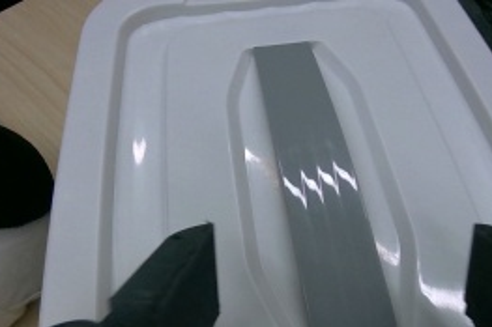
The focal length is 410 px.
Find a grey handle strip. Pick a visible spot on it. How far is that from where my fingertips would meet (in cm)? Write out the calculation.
Where the fingertips would meet: at (340, 247), depth: about 11.2 cm
Grey handle strip: at (296, 120), depth: about 22.4 cm
Forward = object depth - fingertip depth = 22.4 - 11.2 = 11.2 cm
Right of the fingertips: about -1.5 cm
Down from the fingertips: about -6.4 cm
Total distance = sqrt(forward^2 + right^2 + down^2) = sqrt(11.2^2 + (-1.5)^2 + (-6.4)^2) = 13.0 cm
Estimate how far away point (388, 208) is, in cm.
20.4
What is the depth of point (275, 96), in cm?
23.3
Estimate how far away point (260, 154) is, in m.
0.219
